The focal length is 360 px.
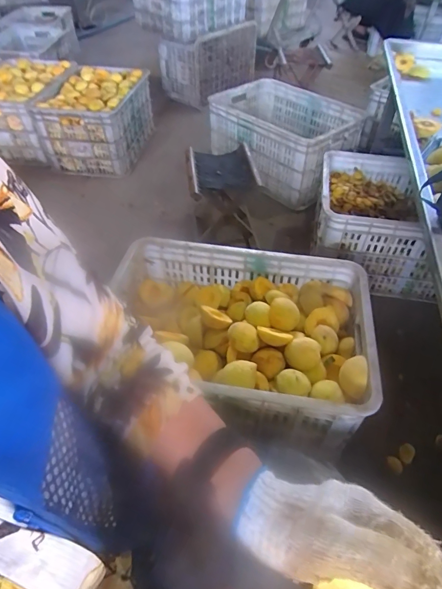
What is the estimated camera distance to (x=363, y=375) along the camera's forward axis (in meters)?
0.629

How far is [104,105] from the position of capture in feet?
4.520

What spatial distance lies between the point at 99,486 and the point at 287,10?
8.338ft

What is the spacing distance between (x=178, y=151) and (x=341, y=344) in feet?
4.145

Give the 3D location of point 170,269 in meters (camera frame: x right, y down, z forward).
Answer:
(-0.126, -0.063, 0.903)

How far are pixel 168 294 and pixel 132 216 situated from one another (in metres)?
0.685

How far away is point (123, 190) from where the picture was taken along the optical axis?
148.6 cm

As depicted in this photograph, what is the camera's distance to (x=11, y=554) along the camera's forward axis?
173 mm

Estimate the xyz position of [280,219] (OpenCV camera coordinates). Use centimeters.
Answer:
(22.5, -28.5, 135.8)

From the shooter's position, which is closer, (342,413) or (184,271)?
(342,413)

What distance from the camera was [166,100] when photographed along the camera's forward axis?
2.020m

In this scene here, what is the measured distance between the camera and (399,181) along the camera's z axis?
1.142m

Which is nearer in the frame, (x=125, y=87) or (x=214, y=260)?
(x=214, y=260)

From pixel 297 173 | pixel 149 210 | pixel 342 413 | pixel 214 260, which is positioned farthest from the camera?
pixel 149 210

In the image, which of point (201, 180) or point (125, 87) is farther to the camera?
point (125, 87)

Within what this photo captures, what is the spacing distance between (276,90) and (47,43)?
4.799ft

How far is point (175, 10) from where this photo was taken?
147.5cm

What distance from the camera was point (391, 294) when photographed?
1.093 m

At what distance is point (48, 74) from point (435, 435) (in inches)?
78.10

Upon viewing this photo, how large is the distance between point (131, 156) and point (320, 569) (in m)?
1.645

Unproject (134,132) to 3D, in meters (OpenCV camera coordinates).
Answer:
(-0.378, -0.708, 1.570)

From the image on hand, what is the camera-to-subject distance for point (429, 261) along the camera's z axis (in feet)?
3.205

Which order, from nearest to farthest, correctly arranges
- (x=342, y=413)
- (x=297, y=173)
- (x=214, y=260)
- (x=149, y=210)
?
(x=342, y=413) < (x=214, y=260) < (x=297, y=173) < (x=149, y=210)
